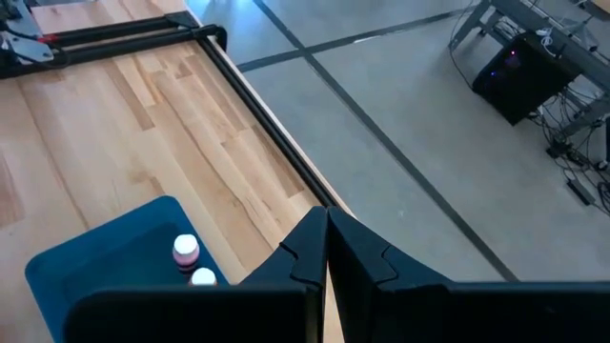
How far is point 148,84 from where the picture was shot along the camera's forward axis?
24.74 inches

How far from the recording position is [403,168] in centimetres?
190.8

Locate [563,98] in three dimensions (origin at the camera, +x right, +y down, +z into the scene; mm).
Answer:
(2132, -579, 2509)

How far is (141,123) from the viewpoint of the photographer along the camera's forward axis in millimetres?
576

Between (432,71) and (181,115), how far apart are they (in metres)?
2.458

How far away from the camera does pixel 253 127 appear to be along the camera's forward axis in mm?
644

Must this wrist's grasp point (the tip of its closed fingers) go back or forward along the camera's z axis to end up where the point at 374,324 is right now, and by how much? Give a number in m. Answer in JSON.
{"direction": "back", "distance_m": 0.046}

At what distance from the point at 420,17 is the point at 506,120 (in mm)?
1311

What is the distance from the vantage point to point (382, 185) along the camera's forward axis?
178.8 centimetres

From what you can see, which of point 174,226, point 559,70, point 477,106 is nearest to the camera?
point 174,226

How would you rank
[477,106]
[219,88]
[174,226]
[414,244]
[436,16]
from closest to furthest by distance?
[174,226]
[219,88]
[414,244]
[477,106]
[436,16]

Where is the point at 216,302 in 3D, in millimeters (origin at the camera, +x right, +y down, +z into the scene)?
(-9, 14, 34)

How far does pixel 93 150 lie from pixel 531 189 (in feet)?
8.256

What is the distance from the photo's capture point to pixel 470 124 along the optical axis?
2.336 metres

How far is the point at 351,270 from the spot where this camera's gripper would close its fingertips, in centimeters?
3.3

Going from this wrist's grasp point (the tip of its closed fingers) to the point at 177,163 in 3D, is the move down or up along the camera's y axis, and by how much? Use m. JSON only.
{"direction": "up", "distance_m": 0.029}

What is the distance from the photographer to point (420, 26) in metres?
2.925

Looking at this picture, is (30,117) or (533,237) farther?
(533,237)

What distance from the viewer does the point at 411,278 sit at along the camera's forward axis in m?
0.060

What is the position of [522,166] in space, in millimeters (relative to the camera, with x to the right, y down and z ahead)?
(1594, -22, 2232)

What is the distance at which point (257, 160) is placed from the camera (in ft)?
1.979

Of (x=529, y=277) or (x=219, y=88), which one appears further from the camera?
(x=529, y=277)

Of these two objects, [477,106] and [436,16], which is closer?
[477,106]

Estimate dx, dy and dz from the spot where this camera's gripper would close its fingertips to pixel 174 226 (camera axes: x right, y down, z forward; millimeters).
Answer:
(-216, 73, 385)

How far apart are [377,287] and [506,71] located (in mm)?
2861

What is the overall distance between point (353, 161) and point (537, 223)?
1.279 m

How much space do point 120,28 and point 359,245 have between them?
0.783 metres
